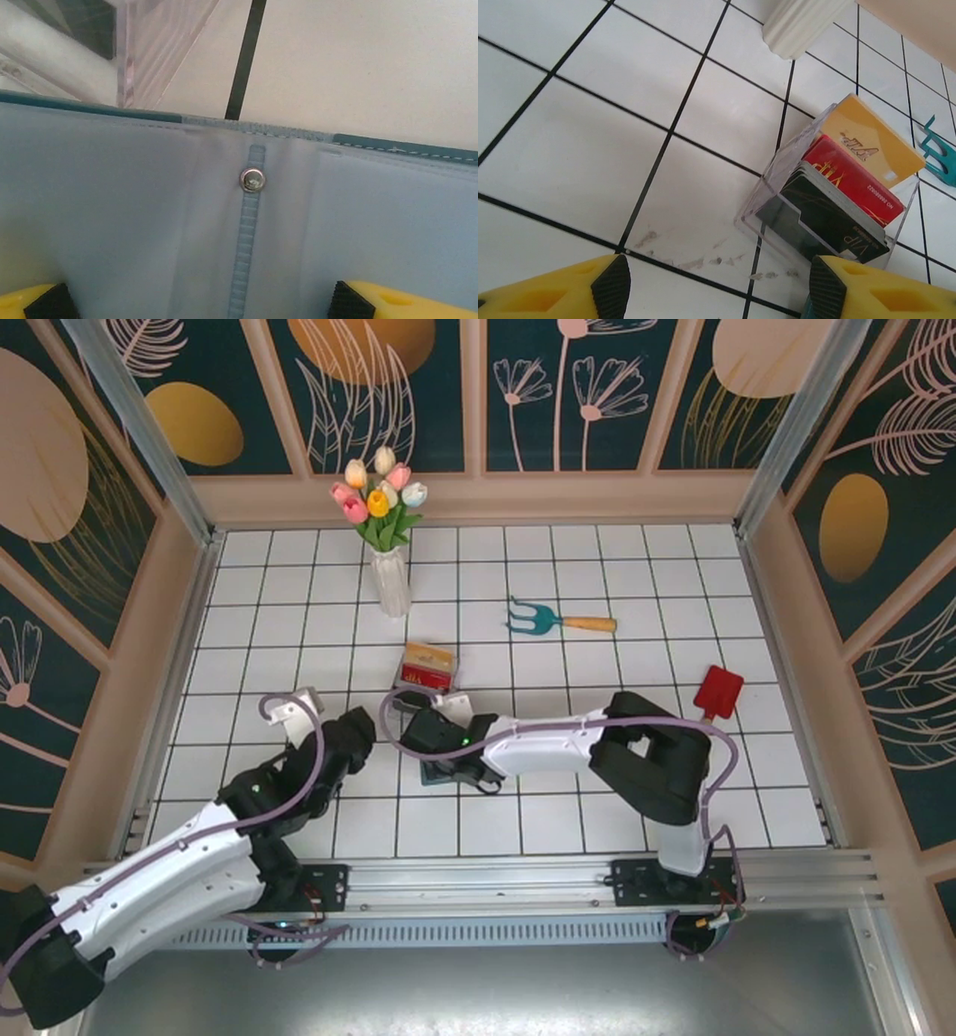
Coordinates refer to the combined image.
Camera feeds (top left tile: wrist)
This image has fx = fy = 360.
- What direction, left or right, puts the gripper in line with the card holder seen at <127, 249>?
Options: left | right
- left
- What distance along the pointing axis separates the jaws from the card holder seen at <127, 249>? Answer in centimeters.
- 0.7 centimeters.
